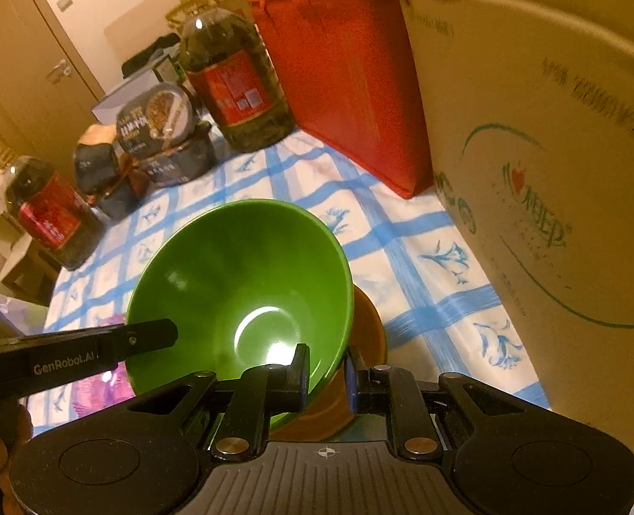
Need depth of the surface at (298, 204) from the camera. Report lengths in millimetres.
460 mm.
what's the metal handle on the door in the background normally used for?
It's used to open and close the door.
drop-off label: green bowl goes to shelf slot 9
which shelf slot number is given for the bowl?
The bowl goes to shelf slot 9.
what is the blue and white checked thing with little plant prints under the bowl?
It's a tablecloth.
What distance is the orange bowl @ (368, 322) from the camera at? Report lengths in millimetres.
184 mm.
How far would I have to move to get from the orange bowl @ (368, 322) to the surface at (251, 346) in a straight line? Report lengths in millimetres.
78 mm.
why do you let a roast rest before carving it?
Resting helps the meat hold on to its juices when it's cut.
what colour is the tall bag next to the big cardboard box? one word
Red
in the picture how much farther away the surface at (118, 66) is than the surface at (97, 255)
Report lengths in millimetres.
690 mm.
